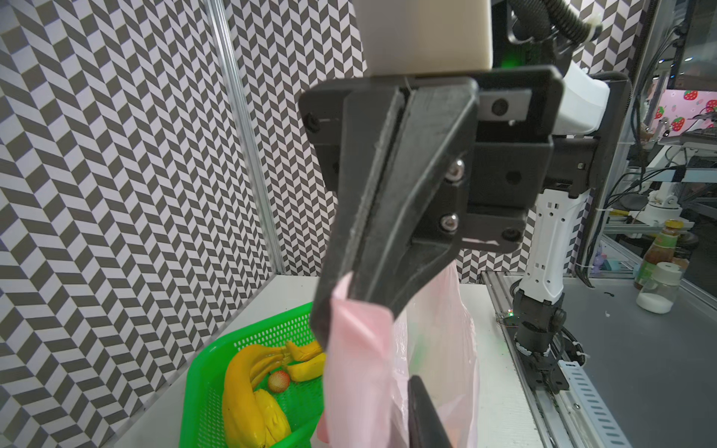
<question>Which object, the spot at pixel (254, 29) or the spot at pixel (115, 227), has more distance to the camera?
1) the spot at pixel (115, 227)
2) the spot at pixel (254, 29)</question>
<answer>2)</answer>
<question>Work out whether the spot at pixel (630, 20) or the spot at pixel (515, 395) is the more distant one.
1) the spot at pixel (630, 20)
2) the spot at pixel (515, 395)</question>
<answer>1)</answer>
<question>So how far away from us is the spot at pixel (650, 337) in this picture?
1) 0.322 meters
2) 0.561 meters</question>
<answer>2)</answer>
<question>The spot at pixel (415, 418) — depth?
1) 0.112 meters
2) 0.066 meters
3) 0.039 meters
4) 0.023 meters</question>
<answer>2)</answer>
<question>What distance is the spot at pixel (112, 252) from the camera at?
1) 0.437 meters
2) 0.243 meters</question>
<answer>1)</answer>
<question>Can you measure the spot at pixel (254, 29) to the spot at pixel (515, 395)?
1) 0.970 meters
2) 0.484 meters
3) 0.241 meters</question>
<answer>1)</answer>
